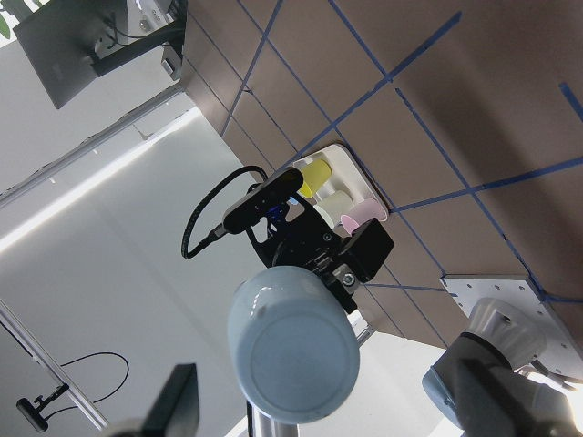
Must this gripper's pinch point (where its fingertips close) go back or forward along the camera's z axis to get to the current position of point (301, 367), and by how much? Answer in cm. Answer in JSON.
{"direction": "forward", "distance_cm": 11.0}

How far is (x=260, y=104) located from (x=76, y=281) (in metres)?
1.615

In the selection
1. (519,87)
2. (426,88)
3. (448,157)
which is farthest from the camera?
(448,157)

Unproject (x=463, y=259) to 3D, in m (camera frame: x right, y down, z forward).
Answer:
(0.363, 0.085, 0.900)

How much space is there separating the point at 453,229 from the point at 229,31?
2.216 feet

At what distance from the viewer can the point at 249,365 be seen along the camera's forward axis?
0.267 meters

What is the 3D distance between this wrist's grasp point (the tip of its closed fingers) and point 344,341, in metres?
0.119

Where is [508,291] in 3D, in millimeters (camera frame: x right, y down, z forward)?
(418, 139, 818)

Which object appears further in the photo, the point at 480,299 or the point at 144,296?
the point at 144,296

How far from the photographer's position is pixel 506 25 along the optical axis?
503 millimetres

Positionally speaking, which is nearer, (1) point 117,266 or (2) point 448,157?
(2) point 448,157

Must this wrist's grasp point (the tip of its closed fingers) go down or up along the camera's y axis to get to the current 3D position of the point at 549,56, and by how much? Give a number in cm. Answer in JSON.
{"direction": "up", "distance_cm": 24.8}

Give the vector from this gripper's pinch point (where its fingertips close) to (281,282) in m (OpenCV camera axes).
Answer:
(-0.021, -0.012, 0.145)

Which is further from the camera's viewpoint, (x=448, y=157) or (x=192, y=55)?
(x=192, y=55)

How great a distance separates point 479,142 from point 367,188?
36.2 centimetres

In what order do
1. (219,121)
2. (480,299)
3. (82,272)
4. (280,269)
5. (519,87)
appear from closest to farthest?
(280,269) < (519,87) < (480,299) < (219,121) < (82,272)

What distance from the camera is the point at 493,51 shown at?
53.8 cm

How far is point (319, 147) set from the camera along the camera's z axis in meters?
1.048

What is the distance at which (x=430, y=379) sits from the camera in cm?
81.2

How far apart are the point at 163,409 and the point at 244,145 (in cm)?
133.5

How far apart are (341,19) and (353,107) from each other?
0.180 meters

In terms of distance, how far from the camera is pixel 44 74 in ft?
4.027

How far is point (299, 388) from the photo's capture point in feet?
0.885

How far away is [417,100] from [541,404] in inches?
20.04

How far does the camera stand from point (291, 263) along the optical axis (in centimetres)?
42.9

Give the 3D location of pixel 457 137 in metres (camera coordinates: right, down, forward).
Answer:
(0.266, -0.132, 0.681)

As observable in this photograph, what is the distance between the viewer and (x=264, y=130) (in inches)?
48.10
